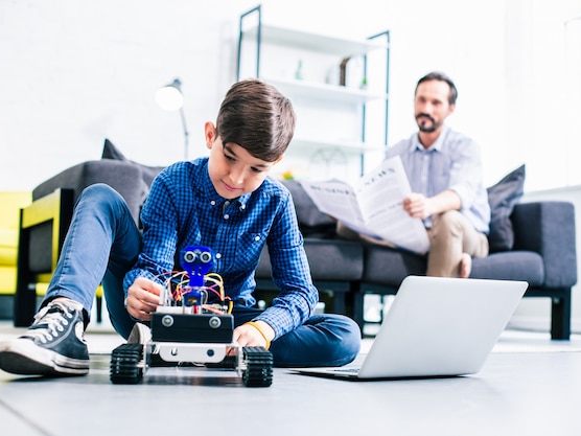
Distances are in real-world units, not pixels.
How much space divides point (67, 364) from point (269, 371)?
0.29 meters

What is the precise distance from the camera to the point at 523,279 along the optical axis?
3.06 meters

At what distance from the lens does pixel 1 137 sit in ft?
14.2

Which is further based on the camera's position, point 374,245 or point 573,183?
point 573,183

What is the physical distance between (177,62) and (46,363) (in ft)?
13.0

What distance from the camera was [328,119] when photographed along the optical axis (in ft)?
17.2

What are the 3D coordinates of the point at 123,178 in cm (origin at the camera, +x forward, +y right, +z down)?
(244, -54, -13)

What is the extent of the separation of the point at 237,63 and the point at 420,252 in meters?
2.50

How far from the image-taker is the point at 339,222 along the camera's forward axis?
284 cm

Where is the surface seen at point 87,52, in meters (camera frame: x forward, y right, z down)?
(4.55, -1.22, -0.99)

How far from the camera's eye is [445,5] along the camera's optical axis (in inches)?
218

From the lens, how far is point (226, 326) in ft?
3.39

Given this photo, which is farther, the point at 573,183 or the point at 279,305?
the point at 573,183

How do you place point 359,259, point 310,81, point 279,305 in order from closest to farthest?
point 279,305, point 359,259, point 310,81

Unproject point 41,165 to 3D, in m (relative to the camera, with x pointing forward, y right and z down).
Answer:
(4.40, -1.45, -0.30)

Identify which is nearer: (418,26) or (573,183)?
(573,183)

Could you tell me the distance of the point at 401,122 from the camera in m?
5.43

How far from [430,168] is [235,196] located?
183 cm

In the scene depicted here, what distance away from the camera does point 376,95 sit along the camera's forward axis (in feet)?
16.8

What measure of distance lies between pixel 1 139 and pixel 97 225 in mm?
3428

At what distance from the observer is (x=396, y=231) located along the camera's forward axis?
2.73 m

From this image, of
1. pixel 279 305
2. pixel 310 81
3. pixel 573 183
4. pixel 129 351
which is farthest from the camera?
pixel 310 81

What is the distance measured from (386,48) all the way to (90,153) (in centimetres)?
213
